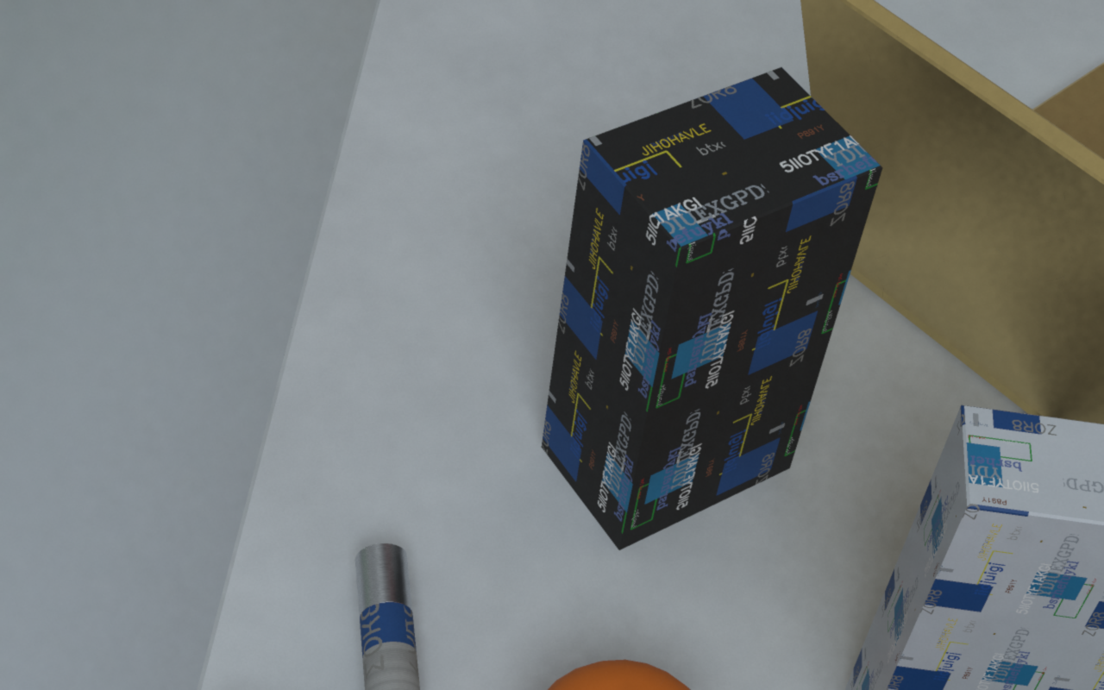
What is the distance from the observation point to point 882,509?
78.8 centimetres

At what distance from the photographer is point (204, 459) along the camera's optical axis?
152.7 cm

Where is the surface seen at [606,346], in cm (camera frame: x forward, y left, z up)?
(70.1, -2.1, -0.1)

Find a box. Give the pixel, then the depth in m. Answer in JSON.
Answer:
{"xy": [700, 299], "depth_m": 0.655}

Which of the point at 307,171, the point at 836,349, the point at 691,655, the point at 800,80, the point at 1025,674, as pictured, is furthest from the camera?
the point at 307,171

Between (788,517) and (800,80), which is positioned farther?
(800,80)

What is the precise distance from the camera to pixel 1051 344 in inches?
29.78

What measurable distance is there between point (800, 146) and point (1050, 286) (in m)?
0.129

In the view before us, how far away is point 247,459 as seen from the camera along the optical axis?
153.0 cm

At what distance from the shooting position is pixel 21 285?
1.634 m

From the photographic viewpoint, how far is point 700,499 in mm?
770

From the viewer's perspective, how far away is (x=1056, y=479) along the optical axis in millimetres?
573

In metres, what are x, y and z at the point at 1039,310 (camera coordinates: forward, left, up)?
(0.742, -0.198, 0.014)

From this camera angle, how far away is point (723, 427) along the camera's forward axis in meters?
0.735

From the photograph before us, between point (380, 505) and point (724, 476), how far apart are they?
145 mm

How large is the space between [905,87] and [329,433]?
0.933 feet

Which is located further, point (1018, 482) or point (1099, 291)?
point (1099, 291)

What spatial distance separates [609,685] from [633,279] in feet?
0.476
